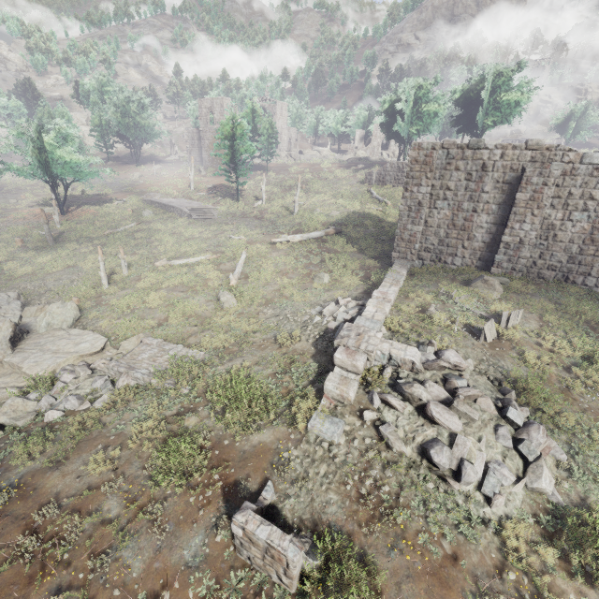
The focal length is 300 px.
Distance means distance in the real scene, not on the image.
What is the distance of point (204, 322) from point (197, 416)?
20.1ft

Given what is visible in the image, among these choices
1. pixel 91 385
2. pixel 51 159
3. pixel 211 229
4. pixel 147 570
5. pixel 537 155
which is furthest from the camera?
pixel 51 159

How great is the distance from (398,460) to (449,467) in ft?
3.70

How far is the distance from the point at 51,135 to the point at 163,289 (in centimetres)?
2896

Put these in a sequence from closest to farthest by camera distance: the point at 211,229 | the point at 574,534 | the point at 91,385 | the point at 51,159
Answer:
the point at 574,534 → the point at 91,385 → the point at 211,229 → the point at 51,159

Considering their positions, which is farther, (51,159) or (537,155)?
(51,159)

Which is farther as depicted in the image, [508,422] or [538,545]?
[508,422]

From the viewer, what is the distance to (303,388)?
910 centimetres

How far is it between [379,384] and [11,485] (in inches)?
371

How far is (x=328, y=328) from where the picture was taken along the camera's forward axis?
38.8 feet

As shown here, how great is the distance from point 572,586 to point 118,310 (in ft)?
57.2

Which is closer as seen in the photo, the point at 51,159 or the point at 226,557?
the point at 226,557

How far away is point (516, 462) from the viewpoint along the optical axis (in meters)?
7.09

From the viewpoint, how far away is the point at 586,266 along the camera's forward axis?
14.0 m

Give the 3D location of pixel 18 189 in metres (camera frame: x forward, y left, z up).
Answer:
(46.41, 43.58, 17.04)

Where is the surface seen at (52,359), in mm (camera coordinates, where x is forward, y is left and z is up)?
(11086, 9129, -2235)

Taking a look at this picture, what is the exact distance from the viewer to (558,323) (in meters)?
11.8

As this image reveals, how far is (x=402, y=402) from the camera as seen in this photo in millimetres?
7891

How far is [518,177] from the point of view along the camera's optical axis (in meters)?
13.8

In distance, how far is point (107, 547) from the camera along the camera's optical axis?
589 centimetres

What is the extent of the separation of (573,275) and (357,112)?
7693 cm

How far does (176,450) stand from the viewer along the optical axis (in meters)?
7.27

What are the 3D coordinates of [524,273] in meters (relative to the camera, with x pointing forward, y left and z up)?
(15.19, -11.41, 1.31)
